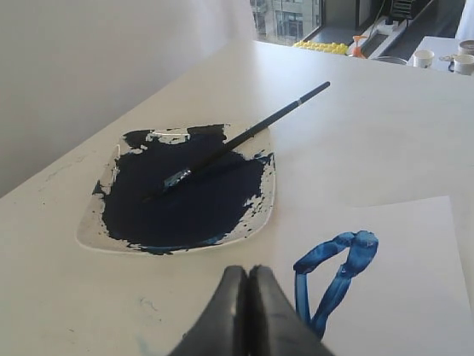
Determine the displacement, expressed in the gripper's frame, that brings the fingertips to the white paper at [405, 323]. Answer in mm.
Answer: 142 mm to the right, then 172 mm down, then 204 mm forward
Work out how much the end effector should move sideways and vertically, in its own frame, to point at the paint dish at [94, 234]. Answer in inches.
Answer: 7 in to the left, then 6 in down
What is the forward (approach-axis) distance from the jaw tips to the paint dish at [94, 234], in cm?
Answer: 33 cm
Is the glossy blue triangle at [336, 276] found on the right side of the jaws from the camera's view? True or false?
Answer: true
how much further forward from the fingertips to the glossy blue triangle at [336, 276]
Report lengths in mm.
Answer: 262 mm
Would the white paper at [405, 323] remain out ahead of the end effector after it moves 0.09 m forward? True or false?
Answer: true
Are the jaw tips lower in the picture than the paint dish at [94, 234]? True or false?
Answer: true
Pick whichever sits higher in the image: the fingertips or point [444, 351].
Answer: the fingertips
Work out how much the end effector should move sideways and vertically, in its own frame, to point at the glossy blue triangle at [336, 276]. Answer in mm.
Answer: 93 mm to the right, then 161 mm down
